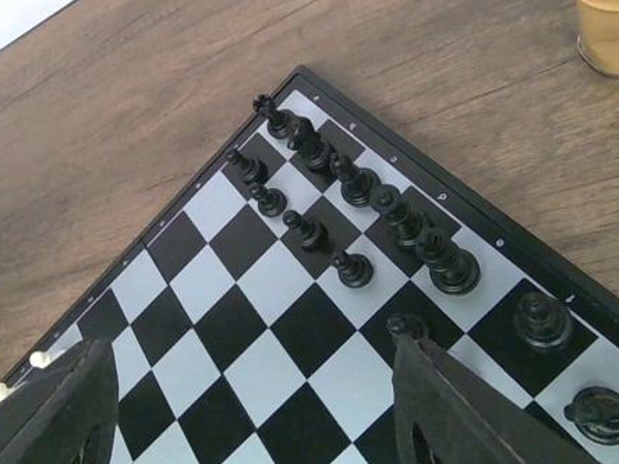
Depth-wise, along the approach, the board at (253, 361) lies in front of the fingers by 0.123m.
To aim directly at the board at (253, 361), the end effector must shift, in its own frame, down.
